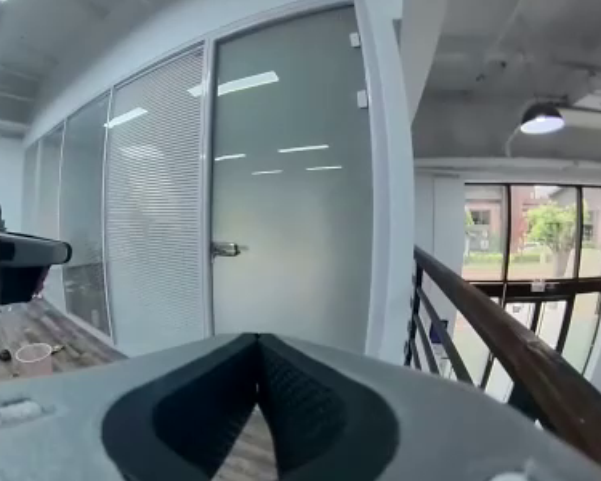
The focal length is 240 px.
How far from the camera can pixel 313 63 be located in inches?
38.45

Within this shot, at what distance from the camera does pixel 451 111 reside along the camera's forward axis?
2965 mm

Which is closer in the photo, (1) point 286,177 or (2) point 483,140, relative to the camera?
(1) point 286,177

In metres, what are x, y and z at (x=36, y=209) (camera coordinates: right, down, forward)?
(-3.513, -0.326, 2.091)

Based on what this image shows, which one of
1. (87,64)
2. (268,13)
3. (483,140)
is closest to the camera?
(268,13)

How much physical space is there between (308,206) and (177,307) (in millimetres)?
1018

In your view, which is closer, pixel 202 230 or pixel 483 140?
pixel 202 230

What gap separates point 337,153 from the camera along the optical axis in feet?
3.31

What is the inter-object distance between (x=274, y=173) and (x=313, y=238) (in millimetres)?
351

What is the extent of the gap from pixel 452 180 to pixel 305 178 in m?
3.02

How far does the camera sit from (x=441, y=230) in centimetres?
323.5

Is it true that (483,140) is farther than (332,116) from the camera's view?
Yes

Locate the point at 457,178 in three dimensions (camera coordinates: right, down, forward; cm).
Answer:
(222.9, -81.1, 311.1)

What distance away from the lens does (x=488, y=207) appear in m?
3.39

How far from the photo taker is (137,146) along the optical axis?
1341 millimetres

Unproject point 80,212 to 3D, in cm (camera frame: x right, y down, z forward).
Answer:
(-196.7, -21.1, 164.2)

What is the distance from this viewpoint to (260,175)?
3.706 feet

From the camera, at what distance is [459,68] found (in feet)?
7.84

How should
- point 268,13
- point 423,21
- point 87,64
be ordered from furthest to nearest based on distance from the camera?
point 87,64
point 268,13
point 423,21

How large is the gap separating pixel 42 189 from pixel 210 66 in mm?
2896

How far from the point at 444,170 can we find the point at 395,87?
110.21 inches

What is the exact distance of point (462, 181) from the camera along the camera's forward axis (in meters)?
3.10

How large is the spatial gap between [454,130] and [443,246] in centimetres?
162.0
